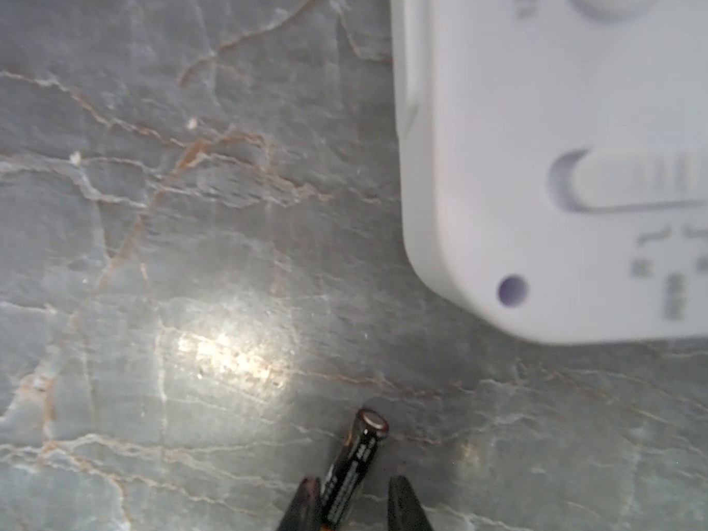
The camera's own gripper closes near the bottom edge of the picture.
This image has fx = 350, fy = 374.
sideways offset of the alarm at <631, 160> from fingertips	37 mm right
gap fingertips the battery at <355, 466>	8 mm
